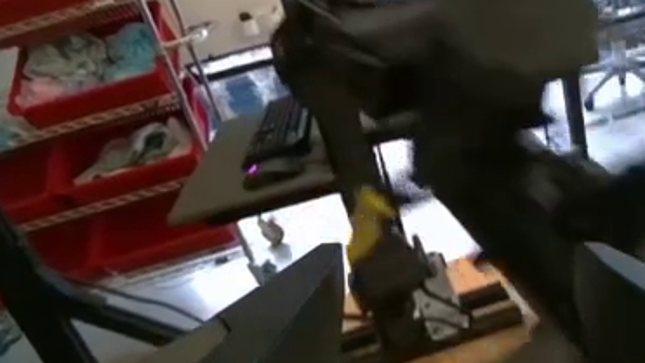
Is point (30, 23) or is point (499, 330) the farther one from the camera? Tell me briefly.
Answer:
Point (30, 23) is further away.
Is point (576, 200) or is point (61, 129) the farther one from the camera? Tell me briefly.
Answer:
Point (61, 129) is further away.
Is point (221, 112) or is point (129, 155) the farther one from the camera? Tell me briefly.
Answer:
Point (221, 112) is further away.
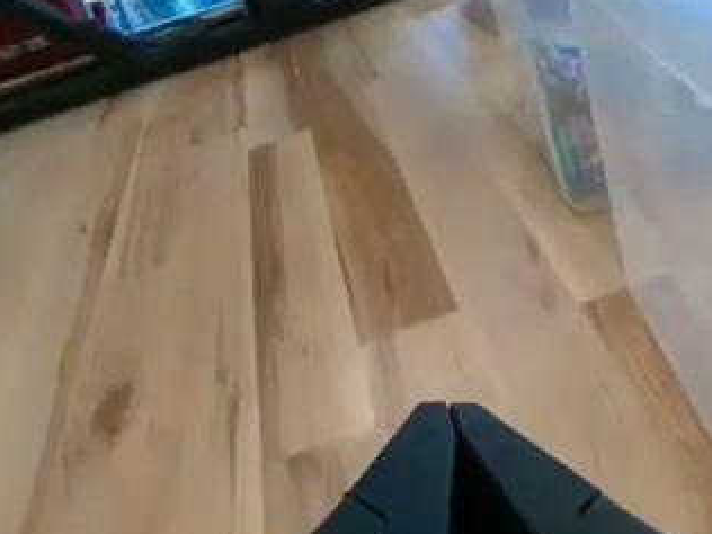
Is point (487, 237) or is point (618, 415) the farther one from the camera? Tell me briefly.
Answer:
Point (487, 237) is further away.
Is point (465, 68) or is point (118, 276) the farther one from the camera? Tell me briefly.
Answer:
Point (465, 68) is further away.
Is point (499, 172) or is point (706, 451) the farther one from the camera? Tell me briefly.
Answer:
Point (499, 172) is further away.
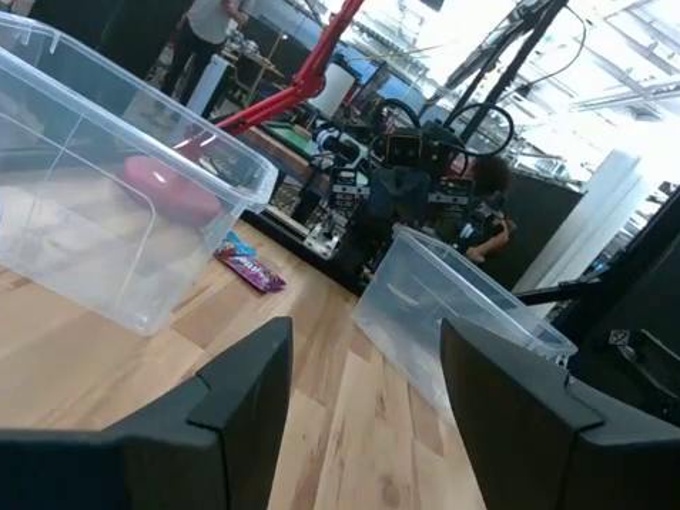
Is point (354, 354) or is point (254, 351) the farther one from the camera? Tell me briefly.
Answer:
Point (354, 354) is further away.
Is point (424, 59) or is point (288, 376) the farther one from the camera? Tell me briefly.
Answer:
Point (424, 59) is further away.
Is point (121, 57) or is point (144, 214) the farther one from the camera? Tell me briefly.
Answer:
Point (121, 57) is further away.
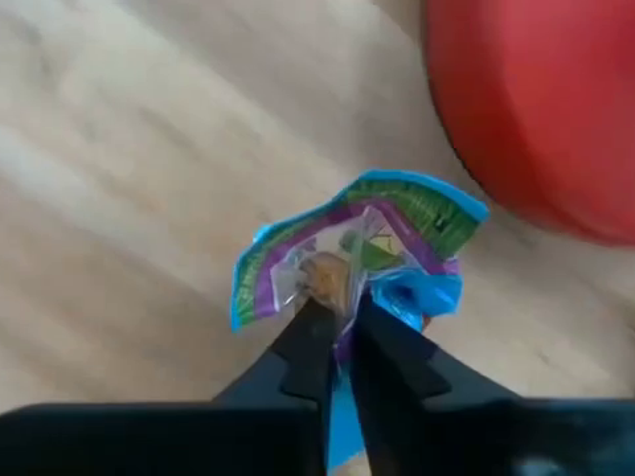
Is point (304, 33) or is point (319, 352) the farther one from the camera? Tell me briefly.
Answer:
Point (304, 33) is further away.
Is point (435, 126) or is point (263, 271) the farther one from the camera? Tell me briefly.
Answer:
Point (435, 126) is further away.
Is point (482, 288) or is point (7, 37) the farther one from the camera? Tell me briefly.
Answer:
Point (482, 288) is further away.
